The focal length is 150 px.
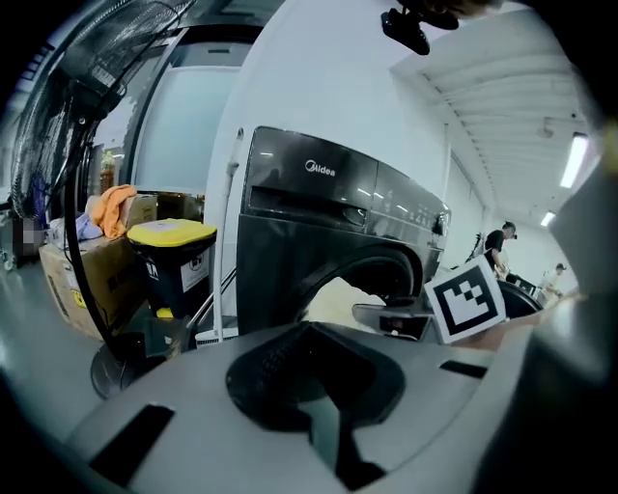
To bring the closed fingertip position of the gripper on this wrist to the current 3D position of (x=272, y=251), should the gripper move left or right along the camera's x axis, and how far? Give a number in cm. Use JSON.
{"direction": "left", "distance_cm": 6.2}

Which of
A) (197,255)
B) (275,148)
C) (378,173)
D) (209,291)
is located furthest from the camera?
(209,291)

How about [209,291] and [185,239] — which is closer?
[185,239]

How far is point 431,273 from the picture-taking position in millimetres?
386

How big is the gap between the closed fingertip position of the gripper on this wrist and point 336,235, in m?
0.148

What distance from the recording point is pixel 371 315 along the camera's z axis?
0.191 meters

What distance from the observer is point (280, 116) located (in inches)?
29.08

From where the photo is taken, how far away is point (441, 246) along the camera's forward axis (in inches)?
14.30

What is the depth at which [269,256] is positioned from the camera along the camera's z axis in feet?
0.723

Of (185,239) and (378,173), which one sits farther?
(185,239)

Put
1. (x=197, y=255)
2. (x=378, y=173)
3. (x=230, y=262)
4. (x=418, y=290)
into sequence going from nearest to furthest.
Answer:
(x=378, y=173) < (x=418, y=290) < (x=197, y=255) < (x=230, y=262)

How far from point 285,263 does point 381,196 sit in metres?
0.203

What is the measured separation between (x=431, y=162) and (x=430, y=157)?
56 millimetres

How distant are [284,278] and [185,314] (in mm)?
801

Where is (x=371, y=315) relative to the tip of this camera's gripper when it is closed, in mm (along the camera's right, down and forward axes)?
(82, 43, 81)

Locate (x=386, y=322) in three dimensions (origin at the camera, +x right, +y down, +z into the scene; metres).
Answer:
(0.103, 0.098, 0.167)

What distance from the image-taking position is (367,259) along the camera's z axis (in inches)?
11.24

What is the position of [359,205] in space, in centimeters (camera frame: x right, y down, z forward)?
(8.4, -7.2, 22.8)

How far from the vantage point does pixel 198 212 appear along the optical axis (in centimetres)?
113.2

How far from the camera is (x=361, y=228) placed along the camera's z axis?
9.45 inches

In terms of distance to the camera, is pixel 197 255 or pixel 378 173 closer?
pixel 378 173

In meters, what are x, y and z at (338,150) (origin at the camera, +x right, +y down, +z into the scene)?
(0.046, -0.150, 0.197)

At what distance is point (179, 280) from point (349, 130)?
141.6 cm

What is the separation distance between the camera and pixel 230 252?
0.735m

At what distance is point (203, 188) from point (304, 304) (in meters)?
1.301

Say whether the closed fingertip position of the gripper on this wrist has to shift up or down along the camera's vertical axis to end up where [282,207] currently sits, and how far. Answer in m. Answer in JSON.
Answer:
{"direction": "up", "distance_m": 0.112}

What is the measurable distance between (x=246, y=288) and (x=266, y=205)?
14.2 cm
